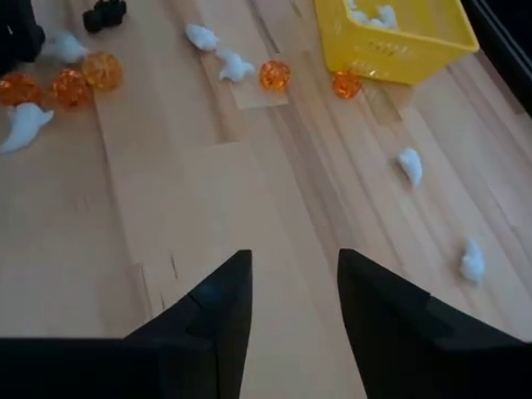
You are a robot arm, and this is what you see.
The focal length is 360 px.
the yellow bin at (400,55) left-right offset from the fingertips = 0.10 meters to the right.
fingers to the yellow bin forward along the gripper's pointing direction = 0.20 meters.
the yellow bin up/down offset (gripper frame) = 0.06 meters up.
